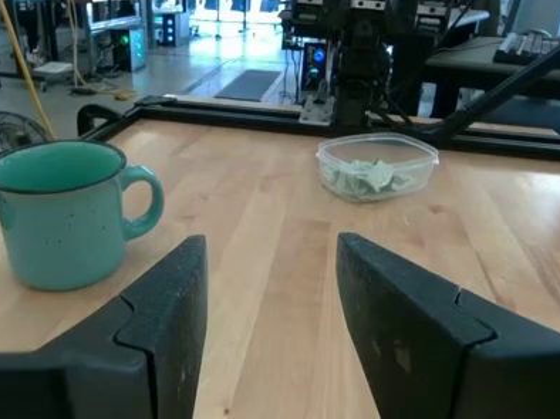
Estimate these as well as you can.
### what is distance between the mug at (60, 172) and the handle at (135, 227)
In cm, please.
8.6 cm.

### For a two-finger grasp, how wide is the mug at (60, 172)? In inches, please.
5.3 in.

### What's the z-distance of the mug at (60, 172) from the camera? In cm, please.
42.2 cm.

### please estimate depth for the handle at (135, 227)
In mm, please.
424 mm.

